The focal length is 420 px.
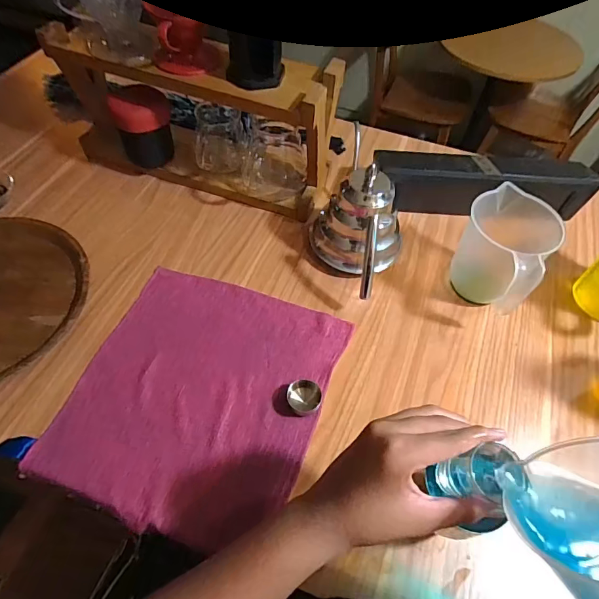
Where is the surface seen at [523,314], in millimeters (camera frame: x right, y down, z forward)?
(333, 22, 619)

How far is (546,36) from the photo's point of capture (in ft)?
5.392

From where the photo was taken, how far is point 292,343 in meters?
0.571

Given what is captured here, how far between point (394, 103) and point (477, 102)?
365mm

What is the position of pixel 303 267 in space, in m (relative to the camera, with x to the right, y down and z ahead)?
(0.007, -0.050, 0.650)

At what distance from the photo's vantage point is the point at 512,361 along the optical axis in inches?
22.57

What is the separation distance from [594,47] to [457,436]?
8.516 ft

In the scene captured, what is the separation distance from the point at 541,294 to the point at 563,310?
3.8 centimetres

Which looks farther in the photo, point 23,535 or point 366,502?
point 23,535

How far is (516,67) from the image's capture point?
5.719 ft

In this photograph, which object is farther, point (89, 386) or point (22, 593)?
point (22, 593)

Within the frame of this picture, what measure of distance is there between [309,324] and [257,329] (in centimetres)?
7.3

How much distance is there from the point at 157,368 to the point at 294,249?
0.902 feet

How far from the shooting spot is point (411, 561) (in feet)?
1.416

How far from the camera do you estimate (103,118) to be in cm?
72.8

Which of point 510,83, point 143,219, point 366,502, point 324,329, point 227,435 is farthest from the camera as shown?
point 510,83

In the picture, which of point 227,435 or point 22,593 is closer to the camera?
point 227,435

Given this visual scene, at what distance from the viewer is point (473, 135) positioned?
1.928 m

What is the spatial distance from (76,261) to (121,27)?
1.119ft

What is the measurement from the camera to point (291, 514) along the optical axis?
0.334 m

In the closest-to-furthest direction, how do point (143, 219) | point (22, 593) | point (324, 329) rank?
1. point (324, 329)
2. point (143, 219)
3. point (22, 593)

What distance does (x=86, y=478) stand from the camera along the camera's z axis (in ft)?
1.527

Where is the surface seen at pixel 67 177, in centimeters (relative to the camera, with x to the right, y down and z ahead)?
(-39.6, -20.7, 71.0)
